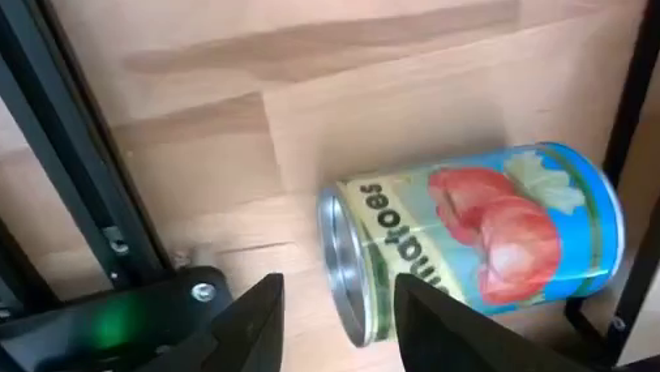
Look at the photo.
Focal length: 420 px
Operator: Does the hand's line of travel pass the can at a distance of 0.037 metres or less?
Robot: Nope
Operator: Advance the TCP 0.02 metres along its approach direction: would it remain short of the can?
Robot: Yep
